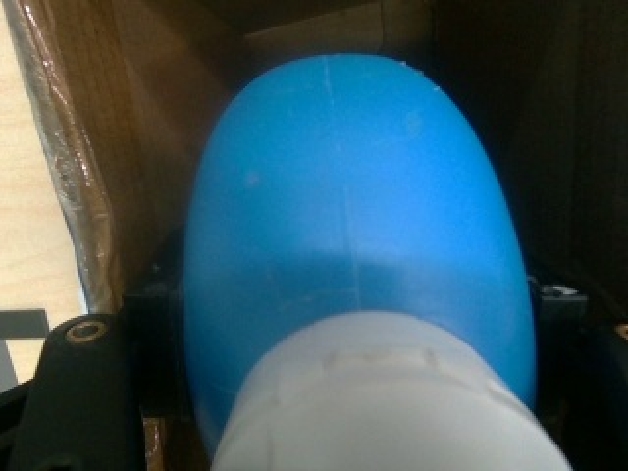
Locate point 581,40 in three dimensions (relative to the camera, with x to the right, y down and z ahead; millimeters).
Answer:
(55, -40, 90)

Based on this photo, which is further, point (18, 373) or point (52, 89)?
point (18, 373)

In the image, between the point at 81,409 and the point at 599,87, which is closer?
the point at 81,409

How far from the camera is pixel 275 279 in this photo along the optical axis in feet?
0.229

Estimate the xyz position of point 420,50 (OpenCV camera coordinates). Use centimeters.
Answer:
(5.1, -8.9, 20.6)

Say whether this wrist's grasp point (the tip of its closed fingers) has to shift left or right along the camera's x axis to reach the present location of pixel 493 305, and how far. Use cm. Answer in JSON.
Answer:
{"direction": "right", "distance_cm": 2.7}

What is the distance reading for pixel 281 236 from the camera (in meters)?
0.071

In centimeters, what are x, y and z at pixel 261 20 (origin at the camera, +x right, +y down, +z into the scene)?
(-2.5, -10.1, 19.9)

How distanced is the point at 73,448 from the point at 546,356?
7.7 centimetres

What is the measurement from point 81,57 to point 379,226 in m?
0.062

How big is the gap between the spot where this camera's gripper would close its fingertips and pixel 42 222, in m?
0.235

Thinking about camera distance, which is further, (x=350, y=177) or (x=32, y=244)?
(x=32, y=244)

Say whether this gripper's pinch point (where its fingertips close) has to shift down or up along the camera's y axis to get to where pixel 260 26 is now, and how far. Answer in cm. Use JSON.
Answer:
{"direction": "up", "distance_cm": 10.8}

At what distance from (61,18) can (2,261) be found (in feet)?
0.929

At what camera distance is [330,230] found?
0.229 ft

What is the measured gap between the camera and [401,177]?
0.074 meters

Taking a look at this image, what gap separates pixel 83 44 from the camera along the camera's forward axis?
76 millimetres

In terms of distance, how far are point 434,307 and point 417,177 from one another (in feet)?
0.072

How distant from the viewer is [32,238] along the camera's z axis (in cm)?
26.9

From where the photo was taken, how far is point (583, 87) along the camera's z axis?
0.090m

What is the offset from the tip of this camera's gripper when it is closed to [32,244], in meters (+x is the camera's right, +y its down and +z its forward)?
(-0.189, -0.002, 0.156)

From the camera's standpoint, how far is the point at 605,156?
0.075 m

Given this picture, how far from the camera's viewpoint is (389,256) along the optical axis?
70 millimetres

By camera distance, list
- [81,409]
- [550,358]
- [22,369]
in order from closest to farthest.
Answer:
[81,409] < [550,358] < [22,369]

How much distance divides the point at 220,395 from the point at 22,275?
27.3cm

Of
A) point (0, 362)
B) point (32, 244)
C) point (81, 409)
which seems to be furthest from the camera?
point (0, 362)
